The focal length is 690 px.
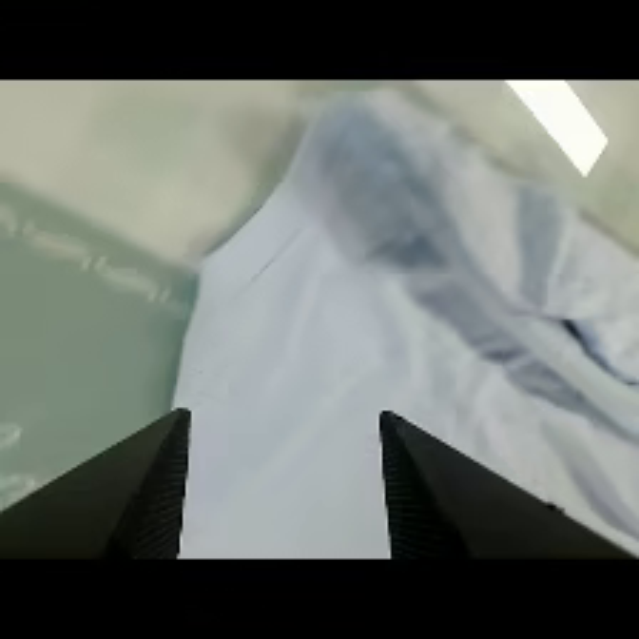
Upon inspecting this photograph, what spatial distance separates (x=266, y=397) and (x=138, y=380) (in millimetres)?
75

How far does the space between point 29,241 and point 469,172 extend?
26.0cm

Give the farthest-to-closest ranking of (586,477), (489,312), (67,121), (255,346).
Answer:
(586,477) → (489,312) → (255,346) → (67,121)

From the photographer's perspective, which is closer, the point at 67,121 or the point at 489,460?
the point at 67,121

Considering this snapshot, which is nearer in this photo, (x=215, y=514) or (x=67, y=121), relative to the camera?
(x=67, y=121)

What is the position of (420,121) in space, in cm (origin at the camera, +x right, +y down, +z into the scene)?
(7.1, -12.1, 39.5)

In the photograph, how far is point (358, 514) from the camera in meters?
0.438

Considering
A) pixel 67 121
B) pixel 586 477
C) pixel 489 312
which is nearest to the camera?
pixel 67 121

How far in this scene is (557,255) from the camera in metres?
0.478

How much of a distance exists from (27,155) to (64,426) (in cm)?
12.4

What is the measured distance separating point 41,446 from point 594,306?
0.399 metres

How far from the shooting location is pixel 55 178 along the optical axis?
29.7 centimetres

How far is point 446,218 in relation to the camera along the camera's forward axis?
16.48 inches

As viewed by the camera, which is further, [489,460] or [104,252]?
[489,460]

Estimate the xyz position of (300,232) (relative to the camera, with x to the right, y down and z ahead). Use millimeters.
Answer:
(2, -53, 367)

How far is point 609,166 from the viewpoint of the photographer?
0.486 m

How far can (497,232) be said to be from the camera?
443mm

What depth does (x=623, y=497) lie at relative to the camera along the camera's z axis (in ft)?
1.995

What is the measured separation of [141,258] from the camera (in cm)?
32.5

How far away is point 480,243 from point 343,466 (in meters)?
0.166

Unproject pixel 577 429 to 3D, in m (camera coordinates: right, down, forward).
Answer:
(0.221, 0.078, 0.541)

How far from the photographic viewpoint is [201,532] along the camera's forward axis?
1.238ft

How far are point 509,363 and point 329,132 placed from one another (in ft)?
0.711
